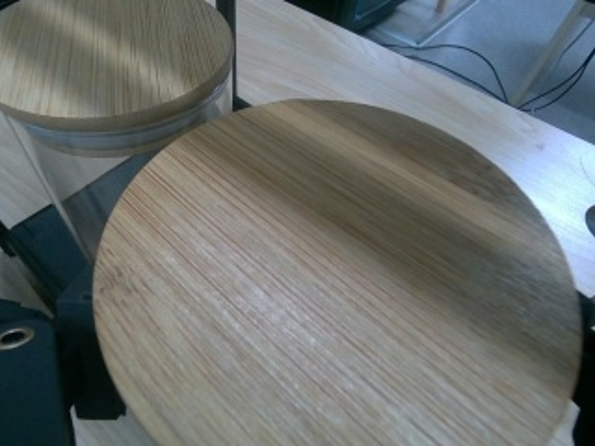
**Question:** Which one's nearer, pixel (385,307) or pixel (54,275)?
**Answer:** Pixel (385,307).

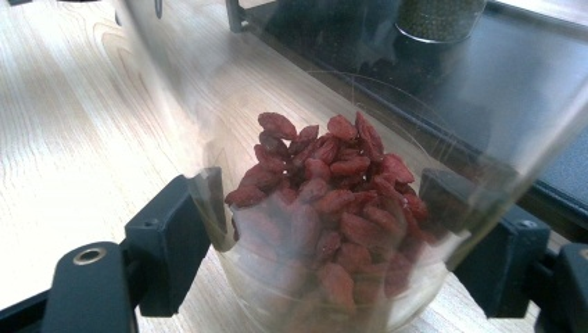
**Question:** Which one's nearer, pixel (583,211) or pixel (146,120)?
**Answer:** Pixel (583,211).

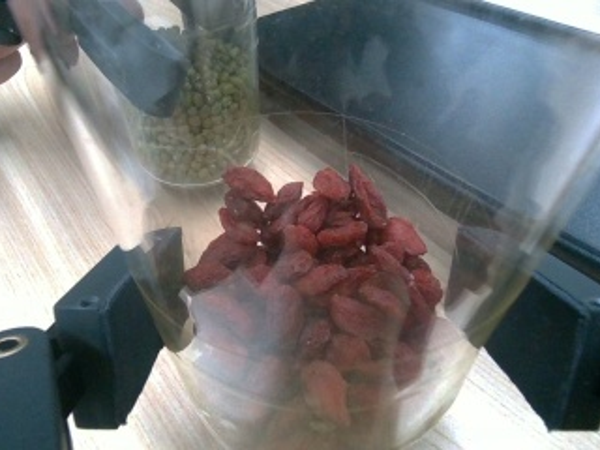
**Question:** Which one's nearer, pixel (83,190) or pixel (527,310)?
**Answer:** Pixel (527,310).

